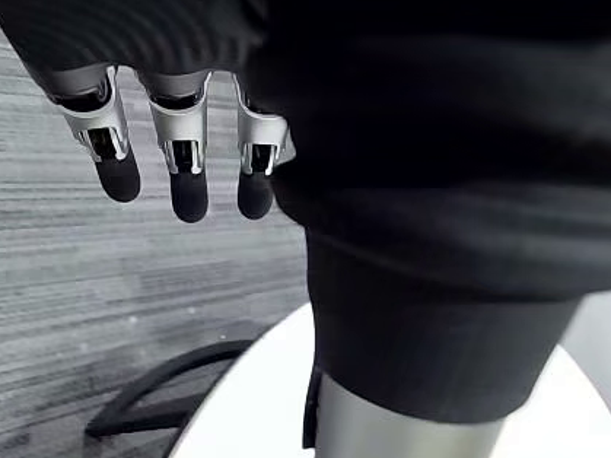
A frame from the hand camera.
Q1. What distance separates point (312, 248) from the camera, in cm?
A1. Around 6.8 centimetres

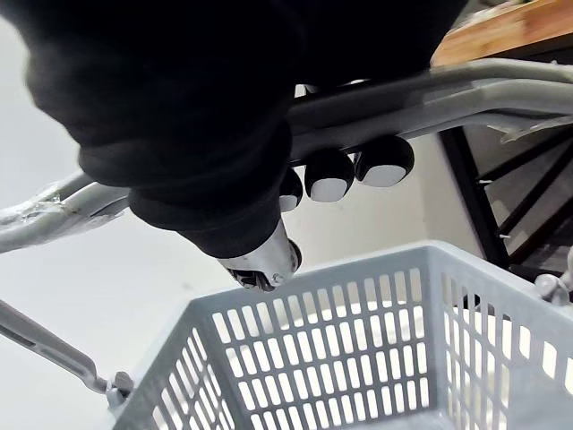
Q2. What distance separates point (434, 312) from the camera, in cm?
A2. Around 27.9 centimetres

